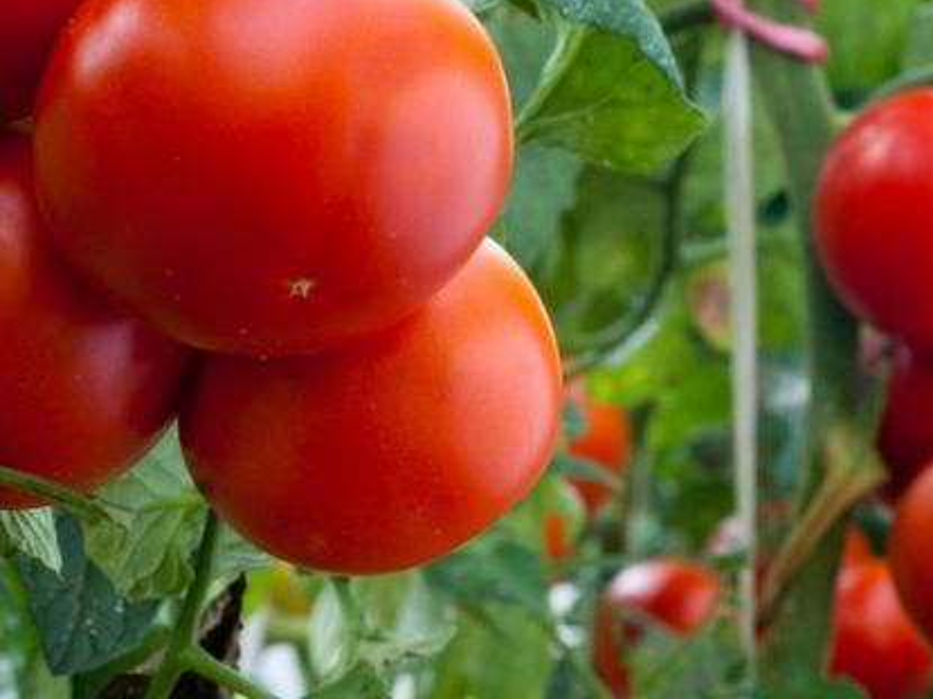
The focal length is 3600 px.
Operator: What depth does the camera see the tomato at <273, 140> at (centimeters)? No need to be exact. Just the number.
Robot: 55
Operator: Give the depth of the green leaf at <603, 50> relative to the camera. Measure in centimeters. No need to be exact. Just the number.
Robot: 65
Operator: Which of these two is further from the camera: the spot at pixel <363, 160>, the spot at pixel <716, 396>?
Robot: spot at pixel <716, 396>
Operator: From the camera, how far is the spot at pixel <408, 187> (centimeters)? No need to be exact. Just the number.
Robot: 55
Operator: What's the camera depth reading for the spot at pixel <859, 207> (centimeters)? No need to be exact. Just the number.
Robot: 96
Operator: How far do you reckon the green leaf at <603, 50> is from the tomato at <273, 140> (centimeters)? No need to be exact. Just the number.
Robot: 12
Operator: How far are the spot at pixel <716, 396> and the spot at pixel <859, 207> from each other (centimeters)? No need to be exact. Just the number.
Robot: 32
